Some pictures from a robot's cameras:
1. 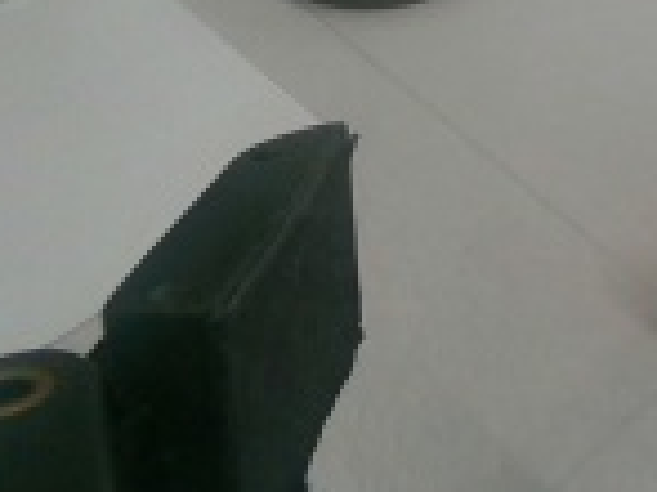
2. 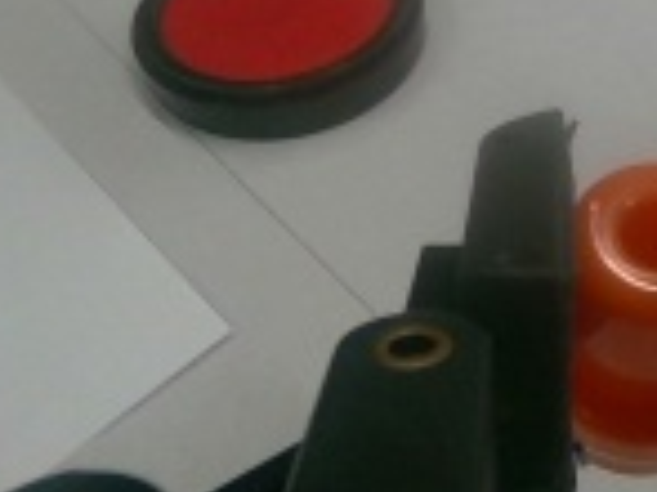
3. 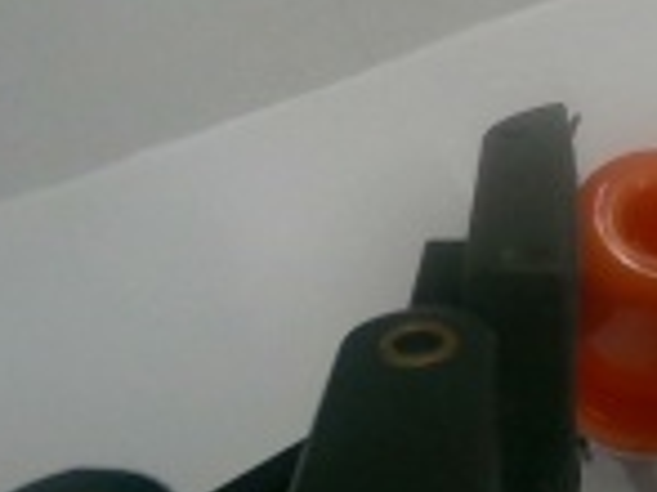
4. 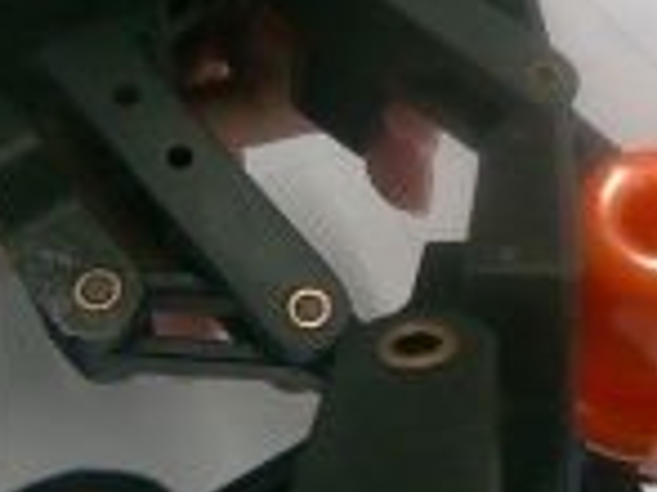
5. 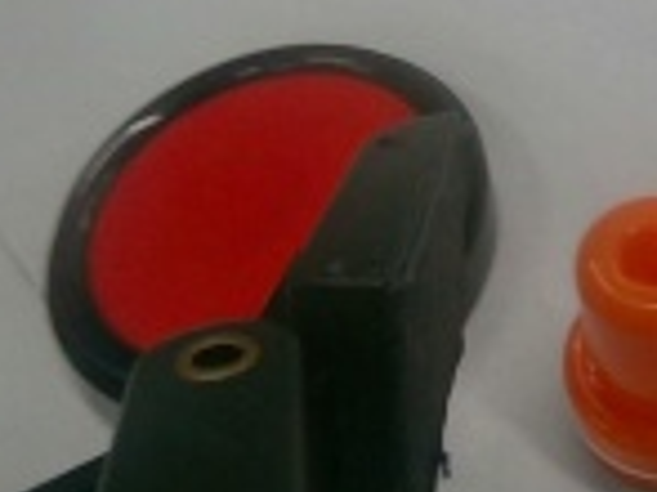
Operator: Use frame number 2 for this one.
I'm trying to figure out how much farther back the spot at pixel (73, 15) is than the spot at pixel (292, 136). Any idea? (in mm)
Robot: 42
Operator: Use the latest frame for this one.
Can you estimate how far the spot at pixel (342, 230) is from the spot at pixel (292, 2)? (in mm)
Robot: 130
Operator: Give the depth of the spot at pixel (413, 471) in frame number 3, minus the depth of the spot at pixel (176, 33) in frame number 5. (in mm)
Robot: -150
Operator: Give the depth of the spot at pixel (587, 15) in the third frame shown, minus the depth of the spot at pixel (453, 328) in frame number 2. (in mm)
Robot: 70
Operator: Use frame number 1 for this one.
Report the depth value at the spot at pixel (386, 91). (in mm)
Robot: 237
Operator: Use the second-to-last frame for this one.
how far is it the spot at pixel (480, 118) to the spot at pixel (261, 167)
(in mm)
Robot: 166
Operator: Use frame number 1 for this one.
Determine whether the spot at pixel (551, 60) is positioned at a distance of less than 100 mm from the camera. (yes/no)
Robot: no
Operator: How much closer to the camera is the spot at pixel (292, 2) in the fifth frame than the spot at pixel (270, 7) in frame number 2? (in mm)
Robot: 37
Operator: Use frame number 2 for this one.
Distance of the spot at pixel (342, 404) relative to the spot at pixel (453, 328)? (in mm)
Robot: 11
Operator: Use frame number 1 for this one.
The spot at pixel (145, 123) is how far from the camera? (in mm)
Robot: 242
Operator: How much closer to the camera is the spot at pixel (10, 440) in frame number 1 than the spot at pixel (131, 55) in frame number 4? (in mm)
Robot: 56
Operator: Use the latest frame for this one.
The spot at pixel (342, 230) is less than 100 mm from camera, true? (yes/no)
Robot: yes
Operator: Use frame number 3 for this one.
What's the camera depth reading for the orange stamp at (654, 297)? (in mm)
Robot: 84
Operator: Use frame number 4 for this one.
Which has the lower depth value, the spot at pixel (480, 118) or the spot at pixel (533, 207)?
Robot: spot at pixel (533, 207)
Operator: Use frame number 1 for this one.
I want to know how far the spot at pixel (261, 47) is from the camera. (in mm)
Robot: 253
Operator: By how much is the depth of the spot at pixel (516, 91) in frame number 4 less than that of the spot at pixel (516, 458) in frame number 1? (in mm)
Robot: 48
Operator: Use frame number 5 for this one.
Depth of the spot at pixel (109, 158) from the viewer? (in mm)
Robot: 171
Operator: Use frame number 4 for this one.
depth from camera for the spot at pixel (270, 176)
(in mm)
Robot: 294
